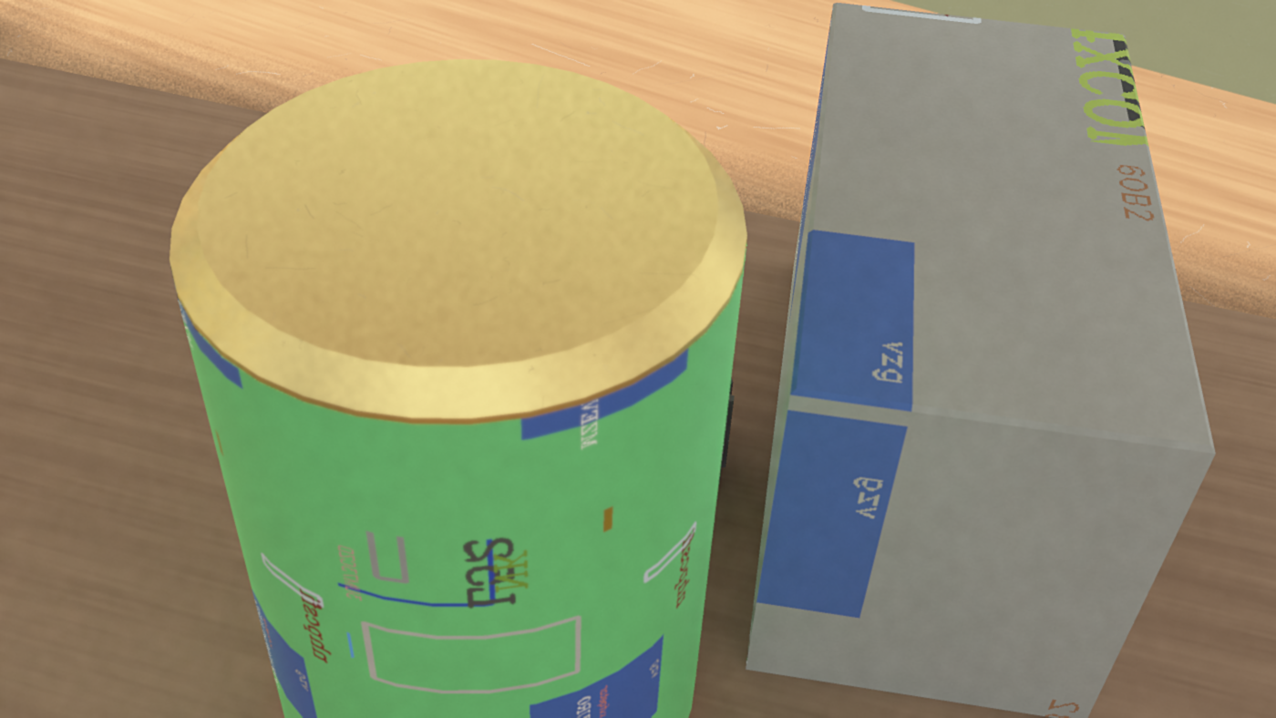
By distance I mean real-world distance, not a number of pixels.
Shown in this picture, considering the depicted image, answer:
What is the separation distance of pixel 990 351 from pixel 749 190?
0.18 metres

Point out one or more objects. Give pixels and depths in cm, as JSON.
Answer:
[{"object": "can", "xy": [468, 388], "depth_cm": 14.8}]

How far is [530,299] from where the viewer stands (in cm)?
15.7

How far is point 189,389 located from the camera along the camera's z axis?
0.982ft

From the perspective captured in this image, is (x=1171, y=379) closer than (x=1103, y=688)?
Yes

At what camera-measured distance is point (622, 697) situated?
0.20 meters

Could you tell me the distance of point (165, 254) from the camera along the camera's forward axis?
334 mm

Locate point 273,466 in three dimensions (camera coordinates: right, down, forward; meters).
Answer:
(-0.044, 0.013, 0.163)

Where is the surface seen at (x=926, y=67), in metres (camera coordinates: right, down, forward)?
(0.058, -0.059, 0.271)

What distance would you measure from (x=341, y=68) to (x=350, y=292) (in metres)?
0.28

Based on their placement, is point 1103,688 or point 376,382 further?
point 1103,688

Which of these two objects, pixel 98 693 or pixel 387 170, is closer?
pixel 387 170

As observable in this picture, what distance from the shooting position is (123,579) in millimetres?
260

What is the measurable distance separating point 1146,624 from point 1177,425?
0.08 m

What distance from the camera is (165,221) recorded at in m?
0.34

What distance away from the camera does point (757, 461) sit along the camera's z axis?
29.0cm

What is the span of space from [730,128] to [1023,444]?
0.22m

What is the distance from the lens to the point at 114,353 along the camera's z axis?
30.7cm
